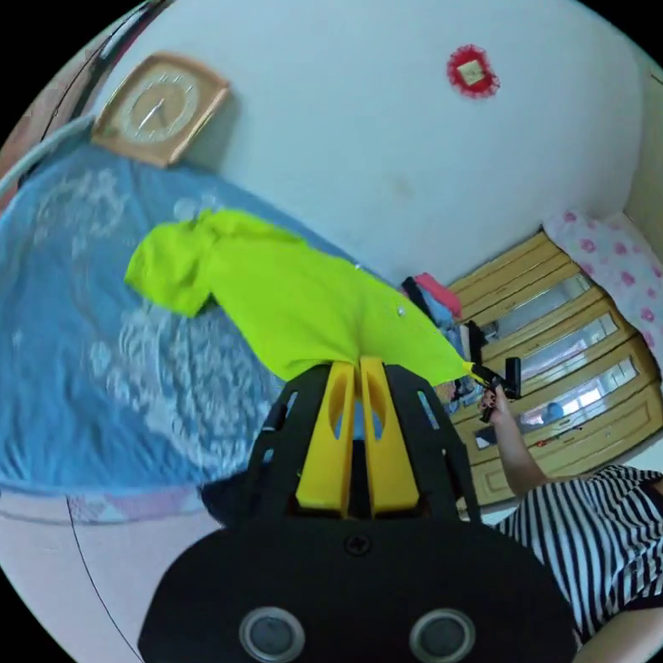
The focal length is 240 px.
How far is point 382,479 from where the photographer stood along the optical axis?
0.06 meters

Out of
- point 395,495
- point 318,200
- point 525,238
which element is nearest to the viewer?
point 395,495

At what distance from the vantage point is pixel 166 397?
336 mm

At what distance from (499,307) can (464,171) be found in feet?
3.45

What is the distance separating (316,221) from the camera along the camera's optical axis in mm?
1150

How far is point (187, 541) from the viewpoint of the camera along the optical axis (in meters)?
0.53

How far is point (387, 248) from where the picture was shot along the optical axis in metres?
1.41

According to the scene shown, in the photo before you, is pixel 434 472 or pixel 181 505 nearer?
pixel 434 472

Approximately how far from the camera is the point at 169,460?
0.28 meters

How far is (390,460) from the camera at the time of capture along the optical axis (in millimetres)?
66

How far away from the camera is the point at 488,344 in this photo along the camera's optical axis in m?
1.59

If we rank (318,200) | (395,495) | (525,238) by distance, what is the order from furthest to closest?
1. (525,238)
2. (318,200)
3. (395,495)

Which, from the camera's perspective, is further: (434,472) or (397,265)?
(397,265)

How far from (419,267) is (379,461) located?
1758 mm

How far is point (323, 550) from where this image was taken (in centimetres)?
3.9

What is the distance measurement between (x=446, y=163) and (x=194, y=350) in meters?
1.33

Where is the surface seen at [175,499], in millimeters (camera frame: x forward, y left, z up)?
(596, 574, -556)

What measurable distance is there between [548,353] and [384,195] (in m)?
1.54

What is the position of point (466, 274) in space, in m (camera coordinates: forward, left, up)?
(1.822, -1.145, 0.530)

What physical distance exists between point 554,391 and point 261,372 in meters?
1.89

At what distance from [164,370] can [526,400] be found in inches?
78.31

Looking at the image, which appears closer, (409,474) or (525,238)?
(409,474)

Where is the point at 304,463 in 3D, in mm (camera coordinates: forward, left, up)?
(67, 9, -41)
